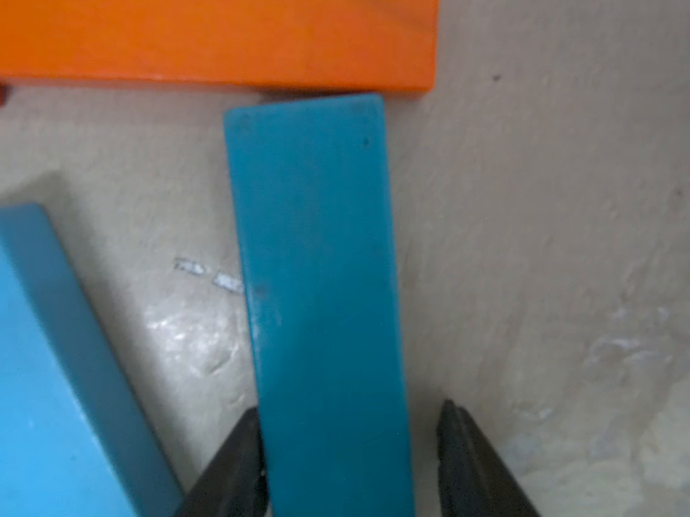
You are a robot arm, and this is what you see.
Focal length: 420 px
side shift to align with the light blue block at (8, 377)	Left 6.9 cm
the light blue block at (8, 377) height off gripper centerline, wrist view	Up 2.3 cm
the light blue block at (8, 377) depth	8.1 cm
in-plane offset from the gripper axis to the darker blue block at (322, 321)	Left 0.7 cm / up 3.5 cm
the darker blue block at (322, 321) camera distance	7.8 cm
